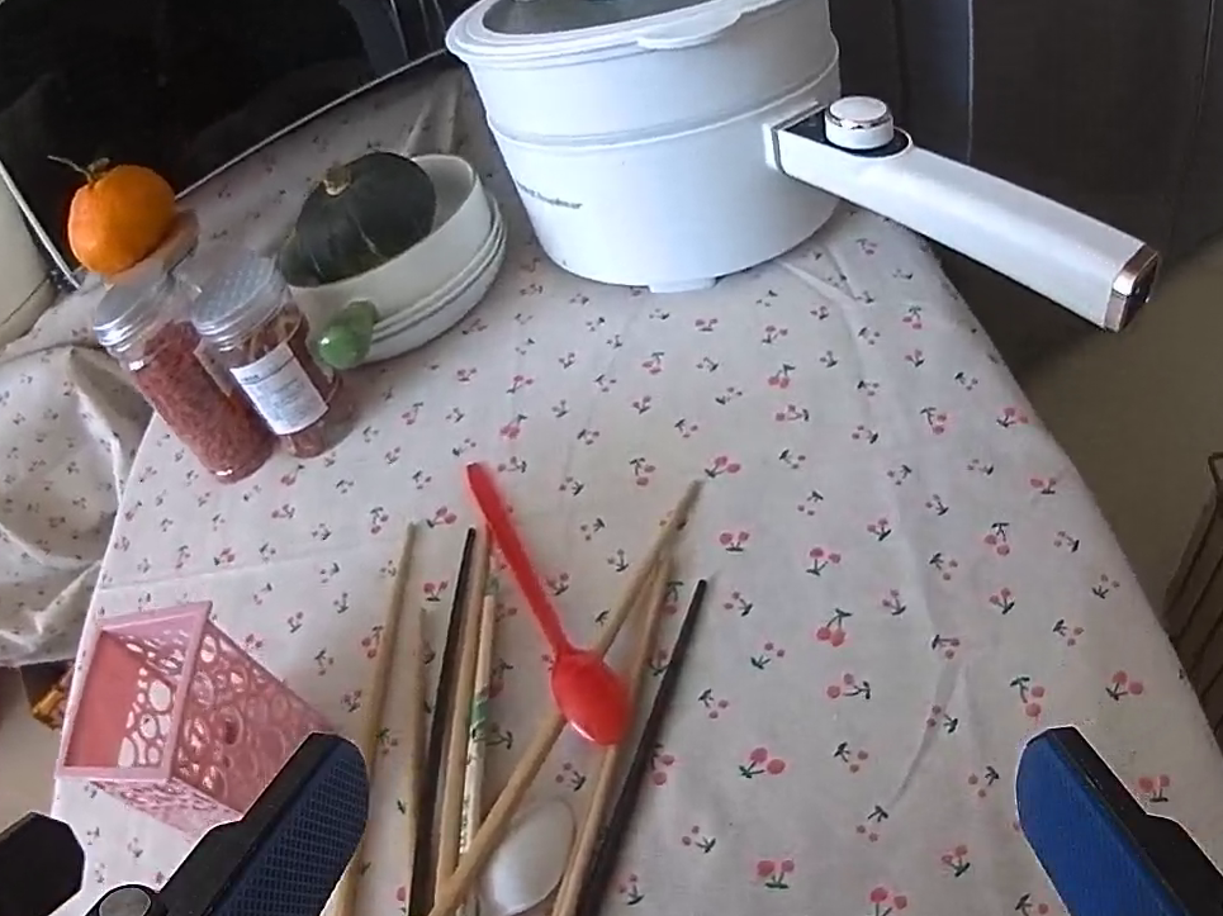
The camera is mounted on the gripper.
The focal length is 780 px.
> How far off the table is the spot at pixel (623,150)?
4.4 inches
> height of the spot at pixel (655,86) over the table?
5.8 inches
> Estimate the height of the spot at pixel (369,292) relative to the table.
2.6 inches
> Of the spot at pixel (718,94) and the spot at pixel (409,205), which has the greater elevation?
the spot at pixel (718,94)
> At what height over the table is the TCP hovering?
6.6 inches
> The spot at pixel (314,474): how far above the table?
0.0 inches
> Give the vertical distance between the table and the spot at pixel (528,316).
0.0 inches
